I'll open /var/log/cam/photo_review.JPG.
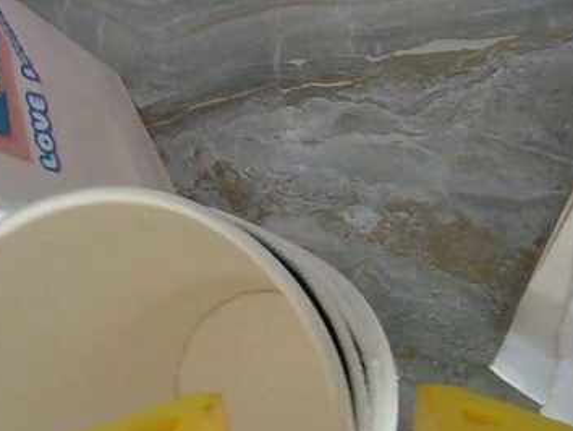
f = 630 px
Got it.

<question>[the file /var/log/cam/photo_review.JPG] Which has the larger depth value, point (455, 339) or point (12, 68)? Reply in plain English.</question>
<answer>Point (455, 339) sits farther back.</answer>
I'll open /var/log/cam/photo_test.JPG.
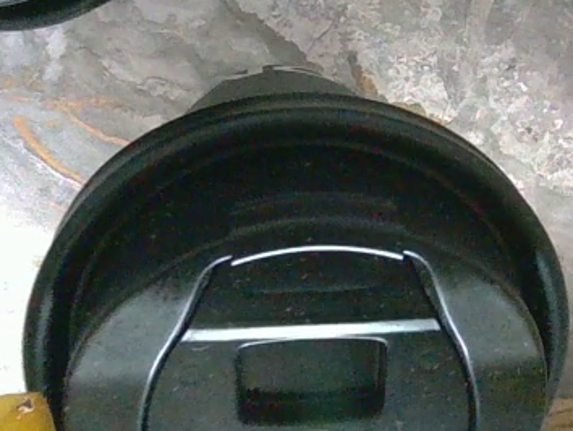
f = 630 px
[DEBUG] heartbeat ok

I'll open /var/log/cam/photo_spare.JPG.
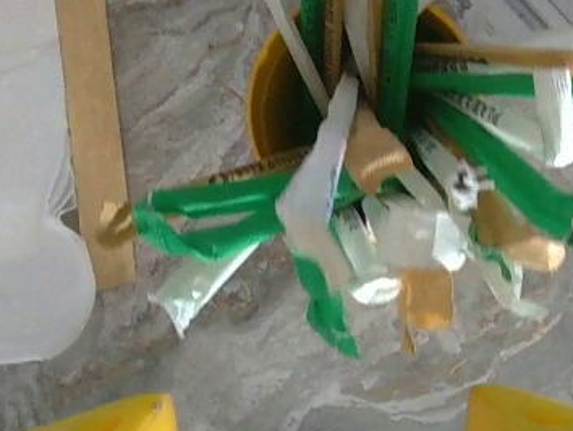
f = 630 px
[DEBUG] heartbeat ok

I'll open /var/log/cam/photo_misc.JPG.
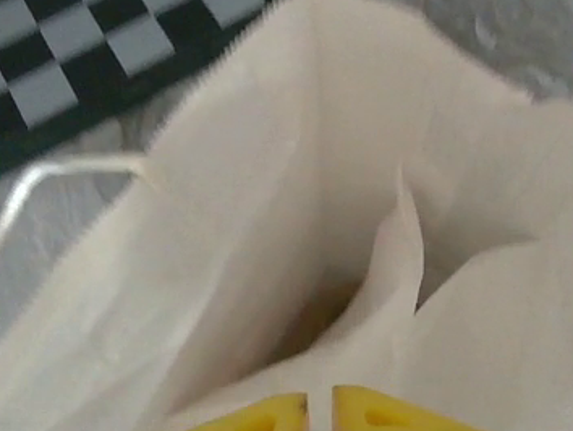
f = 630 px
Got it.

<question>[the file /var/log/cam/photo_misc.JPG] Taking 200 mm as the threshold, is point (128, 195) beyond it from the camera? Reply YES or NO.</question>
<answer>NO</answer>
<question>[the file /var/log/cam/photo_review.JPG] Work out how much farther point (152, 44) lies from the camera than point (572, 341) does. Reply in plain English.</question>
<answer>Roughly 109 mm farther from the camera.</answer>
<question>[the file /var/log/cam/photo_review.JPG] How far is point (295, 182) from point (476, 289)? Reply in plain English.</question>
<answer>Estimated: 100 mm.</answer>
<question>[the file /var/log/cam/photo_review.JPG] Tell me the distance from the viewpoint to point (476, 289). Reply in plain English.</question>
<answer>About 283 mm.</answer>
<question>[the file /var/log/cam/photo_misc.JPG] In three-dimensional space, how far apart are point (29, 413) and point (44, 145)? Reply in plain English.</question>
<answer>Looks like 370 mm.</answer>
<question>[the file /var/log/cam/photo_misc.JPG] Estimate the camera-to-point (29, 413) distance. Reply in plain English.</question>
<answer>The camera is 144 mm from point (29, 413).</answer>
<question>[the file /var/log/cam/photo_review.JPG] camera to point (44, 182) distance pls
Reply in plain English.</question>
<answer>Its depth is about 207 mm.</answer>
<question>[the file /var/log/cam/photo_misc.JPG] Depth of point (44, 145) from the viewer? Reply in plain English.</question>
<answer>It's roughly 479 mm from the lens.</answer>
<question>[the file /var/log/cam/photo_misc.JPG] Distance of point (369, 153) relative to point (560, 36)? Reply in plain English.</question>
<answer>~377 mm</answer>
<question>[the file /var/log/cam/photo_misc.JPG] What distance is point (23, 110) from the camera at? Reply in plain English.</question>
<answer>About 462 mm from the camera.</answer>
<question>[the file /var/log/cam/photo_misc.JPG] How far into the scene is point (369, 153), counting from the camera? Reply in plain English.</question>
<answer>203 mm, roughly.</answer>
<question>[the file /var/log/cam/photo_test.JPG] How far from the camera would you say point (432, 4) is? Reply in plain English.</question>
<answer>It's about 187 mm away.</answer>
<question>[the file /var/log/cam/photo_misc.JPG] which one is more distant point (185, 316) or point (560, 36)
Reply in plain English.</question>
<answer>Point (560, 36) is deeper.</answer>
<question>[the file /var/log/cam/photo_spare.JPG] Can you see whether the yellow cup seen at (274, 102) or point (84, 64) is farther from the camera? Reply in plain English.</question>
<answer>The more distant is point (84, 64).</answer>
